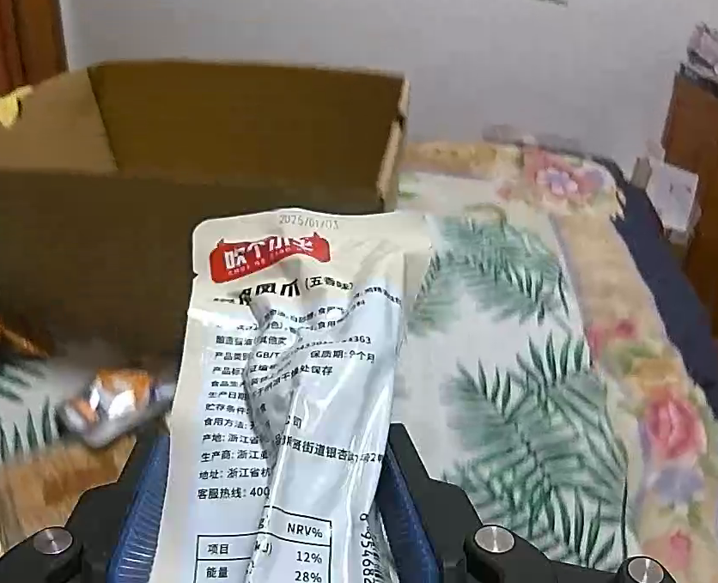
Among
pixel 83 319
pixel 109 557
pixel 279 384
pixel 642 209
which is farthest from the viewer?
pixel 642 209

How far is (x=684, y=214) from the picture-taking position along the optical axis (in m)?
1.649

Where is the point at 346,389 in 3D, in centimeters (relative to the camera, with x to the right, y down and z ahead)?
(-0.2, 2.1, 11.2)

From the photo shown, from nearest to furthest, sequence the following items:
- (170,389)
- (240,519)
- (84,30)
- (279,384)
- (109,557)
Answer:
(109,557) < (240,519) < (279,384) < (170,389) < (84,30)

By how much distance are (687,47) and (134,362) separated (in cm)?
226.3

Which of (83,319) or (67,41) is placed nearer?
(83,319)

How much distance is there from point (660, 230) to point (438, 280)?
102.1 centimetres

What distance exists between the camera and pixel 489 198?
3.695 feet

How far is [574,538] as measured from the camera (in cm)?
23.0

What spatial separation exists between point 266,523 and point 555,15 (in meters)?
2.094

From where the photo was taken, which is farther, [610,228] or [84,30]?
[84,30]

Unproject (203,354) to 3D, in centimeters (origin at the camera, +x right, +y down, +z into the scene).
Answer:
(-3.9, 1.6, 13.0)

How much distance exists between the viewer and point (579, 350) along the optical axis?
344 millimetres

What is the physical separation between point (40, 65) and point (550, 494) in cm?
229.6

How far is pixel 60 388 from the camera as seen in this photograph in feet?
0.896

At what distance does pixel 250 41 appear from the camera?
1.891m

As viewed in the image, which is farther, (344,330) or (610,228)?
(610,228)

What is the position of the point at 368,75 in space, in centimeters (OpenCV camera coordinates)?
(1.3, -17.7, 41.0)

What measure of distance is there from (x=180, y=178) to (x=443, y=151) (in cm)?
109.2

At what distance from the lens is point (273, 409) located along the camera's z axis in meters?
0.111

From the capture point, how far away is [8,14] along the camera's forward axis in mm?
910

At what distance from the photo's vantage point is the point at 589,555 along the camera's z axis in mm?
222

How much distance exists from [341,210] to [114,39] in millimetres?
2210
